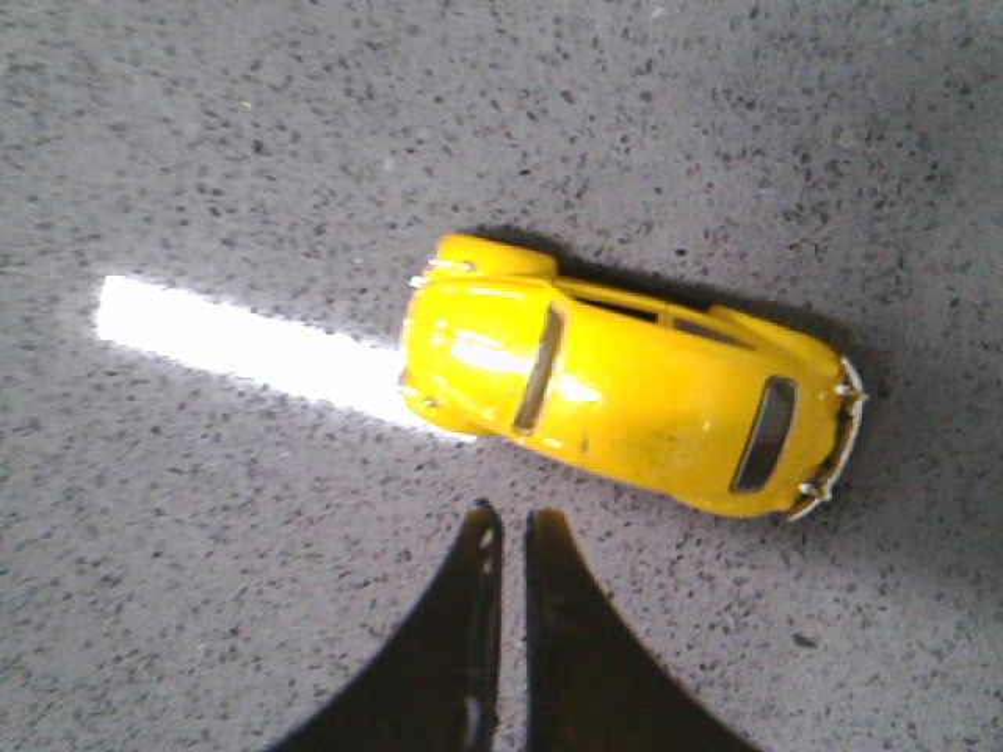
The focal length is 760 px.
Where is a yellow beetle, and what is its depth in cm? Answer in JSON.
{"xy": [718, 408], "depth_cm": 15.9}
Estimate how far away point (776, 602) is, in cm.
19.6
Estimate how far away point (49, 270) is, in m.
0.21
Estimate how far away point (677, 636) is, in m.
0.20
